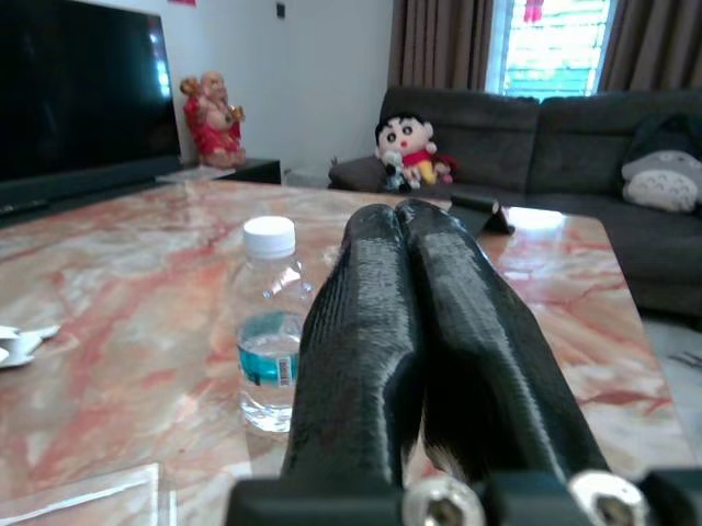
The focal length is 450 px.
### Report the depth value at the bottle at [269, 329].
I'd say 25.5 cm.

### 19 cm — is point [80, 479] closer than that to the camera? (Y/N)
N

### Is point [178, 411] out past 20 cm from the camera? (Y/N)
Y

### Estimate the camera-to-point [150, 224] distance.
Approximately 70.6 cm.

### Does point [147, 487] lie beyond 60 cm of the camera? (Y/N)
N

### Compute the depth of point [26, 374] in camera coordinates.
34.1 cm from the camera.

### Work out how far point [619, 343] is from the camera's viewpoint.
Close to 38.0 cm.

